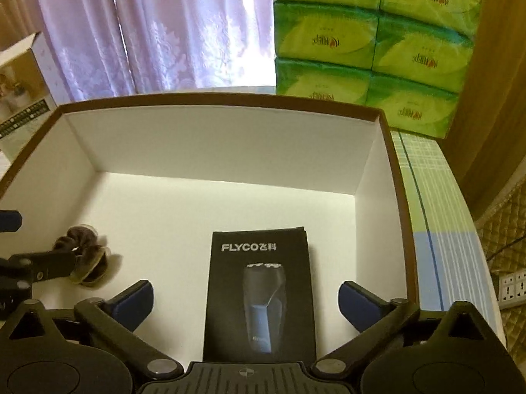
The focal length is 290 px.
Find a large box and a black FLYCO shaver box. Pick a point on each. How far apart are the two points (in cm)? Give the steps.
Large box: at (14, 91), depth ≈ 30.3 cm
Black FLYCO shaver box: at (260, 296), depth ≈ 20.6 cm
Difference in the image plane ≈ 44.1 cm
Depth difference = 30.3 − 20.6 = 9.7 cm
Total distance = √(difference in the image plane² + depth difference²) = √(44.1² + 9.7²) = 45.2 cm
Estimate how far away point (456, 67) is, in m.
0.26
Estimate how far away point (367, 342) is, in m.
0.07
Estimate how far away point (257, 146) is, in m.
0.28
